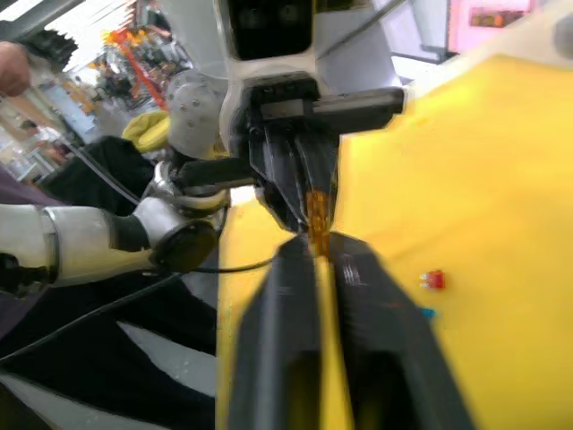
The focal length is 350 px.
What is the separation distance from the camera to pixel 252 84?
0.159 metres

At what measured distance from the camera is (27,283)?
0.889 feet

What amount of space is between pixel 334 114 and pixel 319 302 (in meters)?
0.112

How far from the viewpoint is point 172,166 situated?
315 millimetres

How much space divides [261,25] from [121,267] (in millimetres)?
261

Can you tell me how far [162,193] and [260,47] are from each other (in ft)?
0.716

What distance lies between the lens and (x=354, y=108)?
0.159 meters

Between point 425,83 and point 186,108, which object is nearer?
point 186,108

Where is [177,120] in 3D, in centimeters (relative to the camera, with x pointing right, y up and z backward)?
(-8.6, 7.2, -27.9)

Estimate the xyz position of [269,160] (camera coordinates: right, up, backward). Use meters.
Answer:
(-0.007, 0.020, -0.141)

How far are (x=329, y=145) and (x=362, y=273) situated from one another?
8.5 centimetres

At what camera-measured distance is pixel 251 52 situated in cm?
15.3

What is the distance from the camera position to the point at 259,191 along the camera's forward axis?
0.154 m

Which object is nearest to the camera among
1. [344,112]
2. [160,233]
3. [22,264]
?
[344,112]

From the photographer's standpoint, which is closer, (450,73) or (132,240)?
(132,240)

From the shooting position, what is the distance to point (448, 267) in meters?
0.306

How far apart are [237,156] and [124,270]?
22.1cm

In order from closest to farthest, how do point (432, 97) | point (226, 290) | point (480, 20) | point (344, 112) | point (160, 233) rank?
point (344, 112) < point (160, 233) < point (226, 290) < point (432, 97) < point (480, 20)

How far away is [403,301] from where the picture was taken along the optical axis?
0.225ft

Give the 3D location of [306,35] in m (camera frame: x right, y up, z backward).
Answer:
(0.009, 0.076, -0.151)

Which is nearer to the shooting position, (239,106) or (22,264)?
(239,106)

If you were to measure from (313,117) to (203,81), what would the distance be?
0.151 metres

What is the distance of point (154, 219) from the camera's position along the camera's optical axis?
0.334 metres
